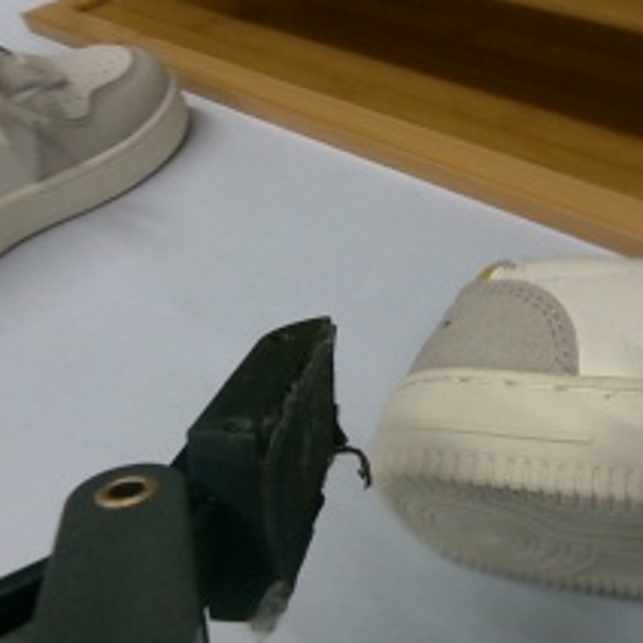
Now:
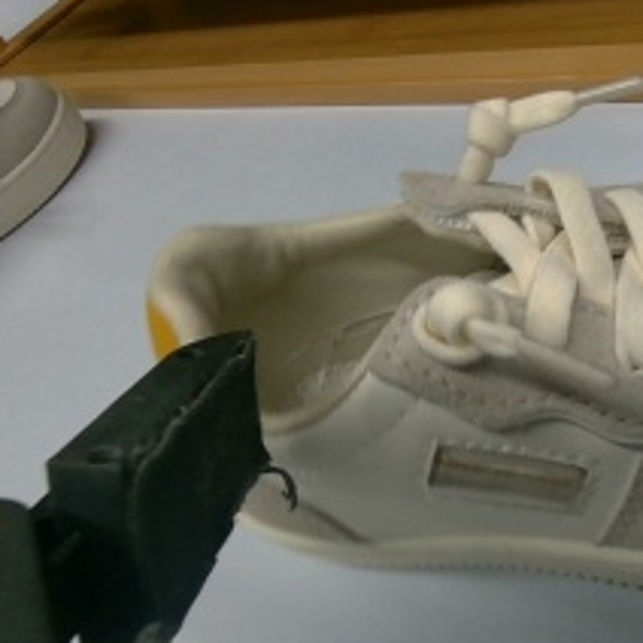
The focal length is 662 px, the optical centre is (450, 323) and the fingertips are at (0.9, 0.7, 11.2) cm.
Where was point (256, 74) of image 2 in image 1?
[391, 131]
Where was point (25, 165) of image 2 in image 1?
[118, 150]
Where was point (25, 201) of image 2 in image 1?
[104, 188]
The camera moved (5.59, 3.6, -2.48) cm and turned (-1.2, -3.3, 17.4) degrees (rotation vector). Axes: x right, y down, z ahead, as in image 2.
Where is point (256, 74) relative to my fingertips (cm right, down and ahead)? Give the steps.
In image 1: (391, 131)
Lens distortion: small
Corrected for the turn = (391, 131) rotated by (1.2, 3.3, -17.4) degrees = (372, 138)
Parallax in x = 372 − 256 = 116 px
Pixels from centre = 372 − 450 = -78 px
Depth = (focal length × move right − pixels from centre × move ahead) / parallax = (662 × 5.59 − (-78) × (-2.48)) / 116 = (3700.58 − 193.44) / 116 = 3507.14 / 116 = 30.2 cm
Right of the camera ≈ -9.0 cm
Down from the camera ≈ -11.5 cm
Offset = (right, down, depth) − fingertips = (-9.0, -11.5, 30.2) − (0.9, 0.7, 11.2) = (-9.9, -12.2, 19.0) cm
Is that point where the fingertips would close? no
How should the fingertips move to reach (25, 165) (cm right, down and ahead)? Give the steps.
In image 1: (118, 150)
Lens distortion: small
Corrected for the turn = (118, 150) rotated by (1.2, 3.3, -17.4) degrees = (125, 240)
Parallax in x = 125 − 25 = 100 px
Pixels from centre = 125 − 450 = -325 px
Depth = (focal length × move right − pixels from centre × move ahead) / parallax = (662 × 5.59 − (-325) × (-2.48)) / 100 = (3700.58 − 806) / 100 = 2894.58 / 100 = 28.9 cm
Right of the camera ≈ -18.8 cm
Down from the camera ≈ -7.0 cm
Offset = (right, down, depth) − fingertips = (-18.8, -7.0, 28.9) − (0.9, 0.7, 11.2) = (-19.7, -7.7, 17.7) cm
Is that point where the fingertips would close? no
